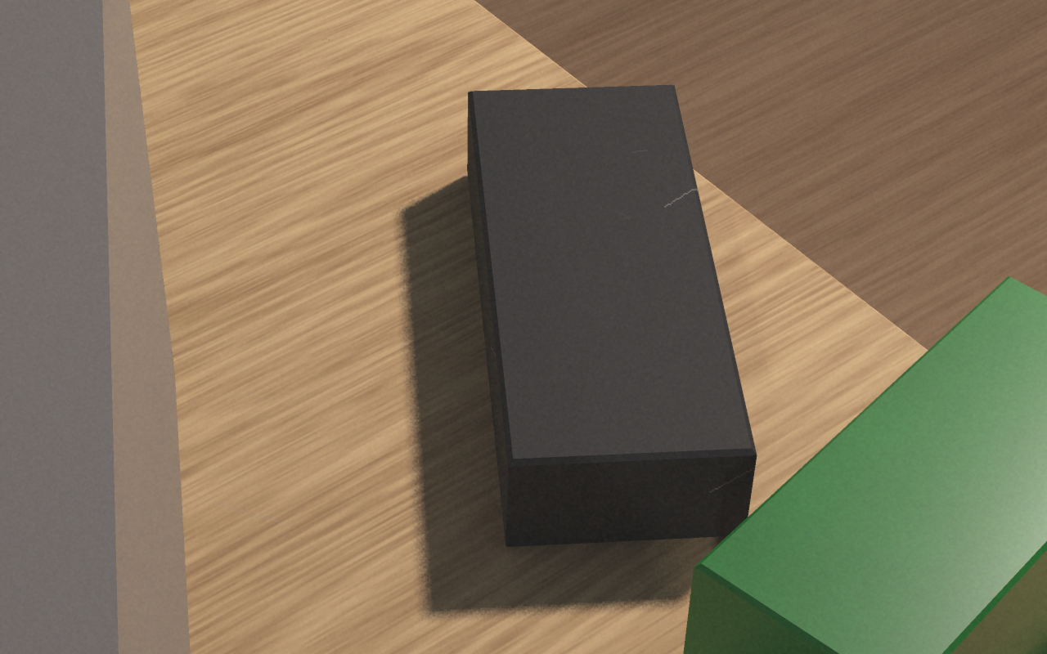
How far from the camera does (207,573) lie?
0.334 meters

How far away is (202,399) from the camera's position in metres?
0.361

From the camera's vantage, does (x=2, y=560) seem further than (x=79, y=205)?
No

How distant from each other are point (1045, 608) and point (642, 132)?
12.0cm

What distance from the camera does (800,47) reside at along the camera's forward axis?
1.869 m

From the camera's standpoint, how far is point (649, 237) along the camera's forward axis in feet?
1.191

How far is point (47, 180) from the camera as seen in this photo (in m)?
0.215

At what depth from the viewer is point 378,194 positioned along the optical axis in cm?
40.1

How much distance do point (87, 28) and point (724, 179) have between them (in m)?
1.518

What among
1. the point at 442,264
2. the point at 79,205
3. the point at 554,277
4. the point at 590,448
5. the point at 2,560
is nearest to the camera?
the point at 2,560

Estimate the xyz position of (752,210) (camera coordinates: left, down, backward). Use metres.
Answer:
(-0.183, -0.093, -1.708)

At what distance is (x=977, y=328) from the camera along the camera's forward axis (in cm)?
32.2

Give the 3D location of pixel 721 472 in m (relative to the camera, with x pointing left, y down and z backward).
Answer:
(-0.030, 0.022, -0.330)

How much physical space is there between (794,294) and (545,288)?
0.054 m

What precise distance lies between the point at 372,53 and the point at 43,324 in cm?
24.0

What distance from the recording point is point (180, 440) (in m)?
0.354

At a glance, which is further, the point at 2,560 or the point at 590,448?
the point at 590,448
